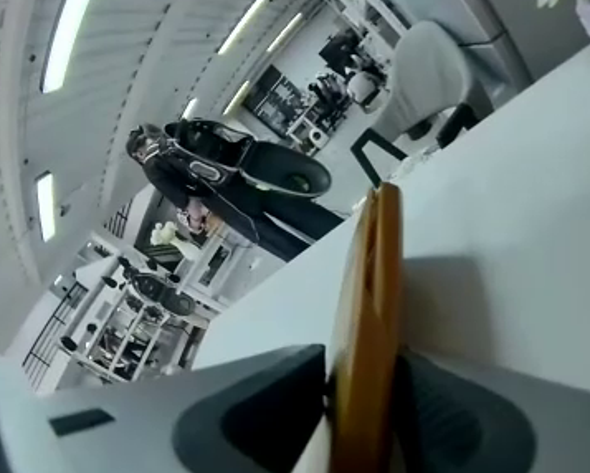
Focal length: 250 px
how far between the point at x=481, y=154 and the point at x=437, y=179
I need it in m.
around 0.040 m
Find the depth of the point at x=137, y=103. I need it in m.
around 3.298 m
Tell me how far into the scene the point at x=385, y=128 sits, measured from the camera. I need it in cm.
around 82.0 cm
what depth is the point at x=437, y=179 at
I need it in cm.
around 17.1 cm
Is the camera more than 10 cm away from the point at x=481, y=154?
yep
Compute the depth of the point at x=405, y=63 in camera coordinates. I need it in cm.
around 62.8 cm
